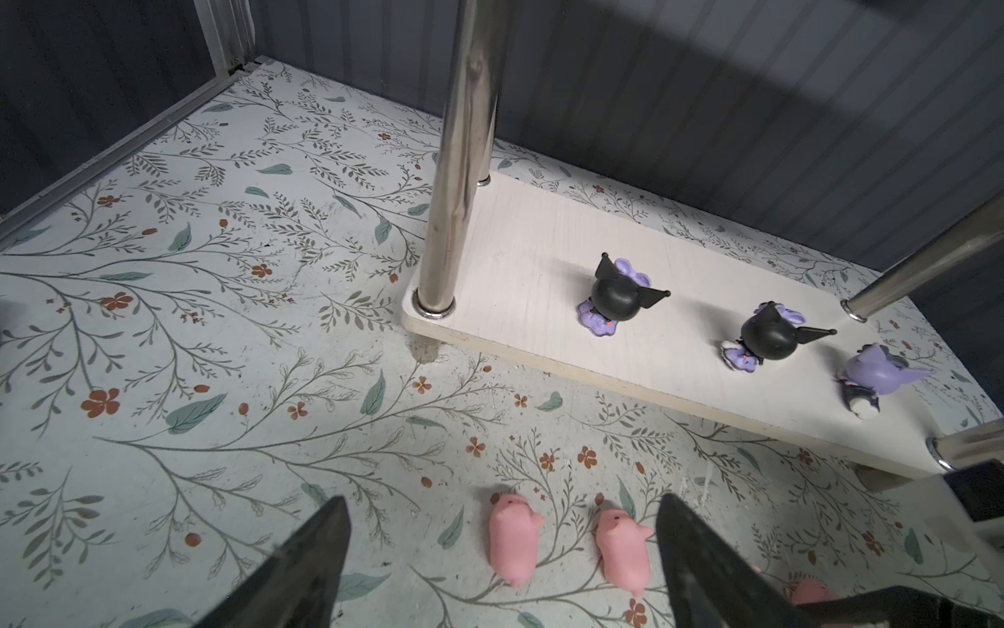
Ignore everything else; how wide is the pink pig located at (514, 524)? Use m.
0.030 metres
